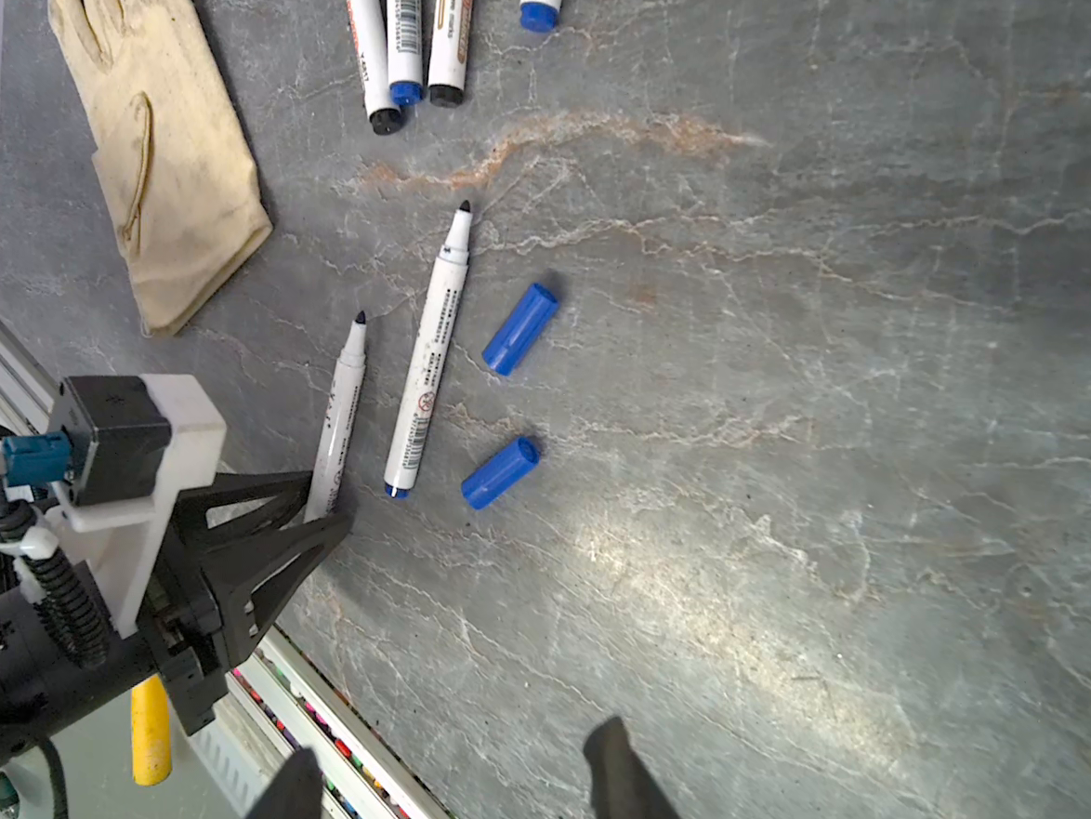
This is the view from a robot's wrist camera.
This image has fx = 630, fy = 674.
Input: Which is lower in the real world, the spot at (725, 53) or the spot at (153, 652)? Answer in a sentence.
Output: Of the spot at (725, 53) and the spot at (153, 652), the spot at (725, 53) is lower.
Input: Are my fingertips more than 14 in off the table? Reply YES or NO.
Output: NO
